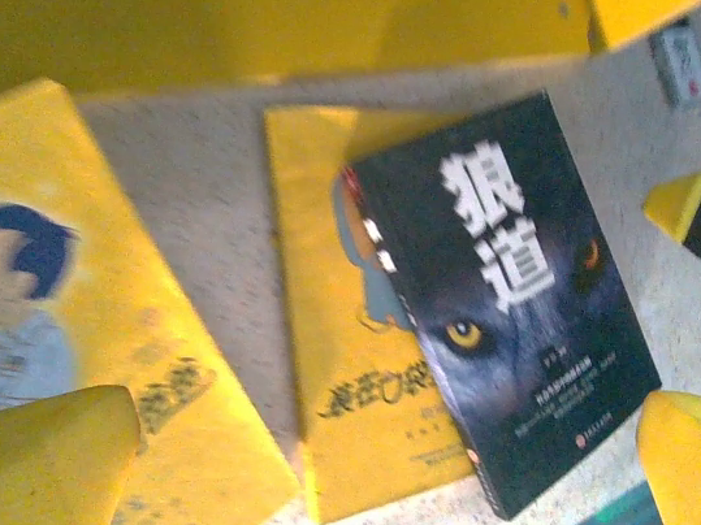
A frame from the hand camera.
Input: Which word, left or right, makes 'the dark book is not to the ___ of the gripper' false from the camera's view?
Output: right
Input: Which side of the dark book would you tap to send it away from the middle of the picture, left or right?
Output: left
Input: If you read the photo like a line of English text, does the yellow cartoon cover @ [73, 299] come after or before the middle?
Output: before
